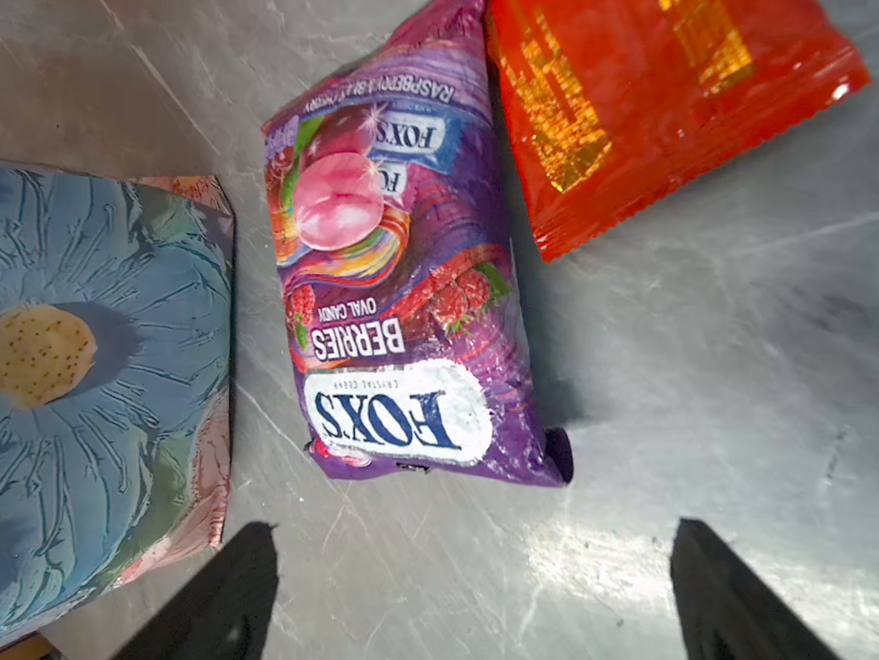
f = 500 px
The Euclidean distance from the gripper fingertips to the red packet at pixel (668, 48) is 11.5 cm.
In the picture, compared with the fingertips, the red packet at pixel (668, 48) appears higher.
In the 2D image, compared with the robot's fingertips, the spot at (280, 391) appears higher.
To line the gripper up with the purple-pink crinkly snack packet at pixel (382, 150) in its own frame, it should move 2.7 cm to the left and 4.5 cm up.
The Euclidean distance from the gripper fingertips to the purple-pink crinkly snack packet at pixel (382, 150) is 11.1 cm.
